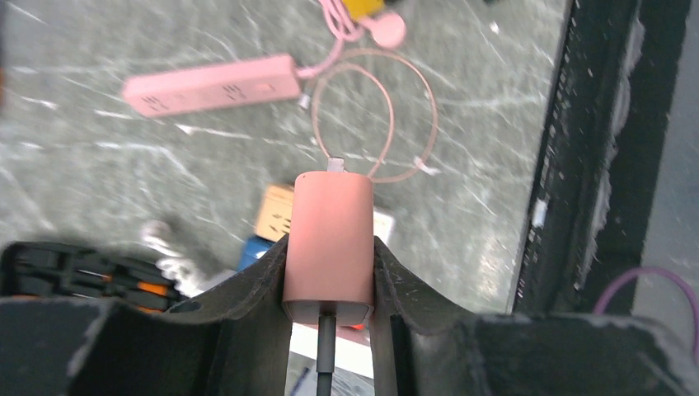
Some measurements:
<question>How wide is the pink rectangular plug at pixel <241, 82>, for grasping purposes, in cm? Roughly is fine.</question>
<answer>5 centimeters</answer>
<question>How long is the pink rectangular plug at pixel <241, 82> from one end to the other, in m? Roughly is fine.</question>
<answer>0.20 meters</answer>
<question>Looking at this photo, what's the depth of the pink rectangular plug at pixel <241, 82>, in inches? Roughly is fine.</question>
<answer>15 inches</answer>
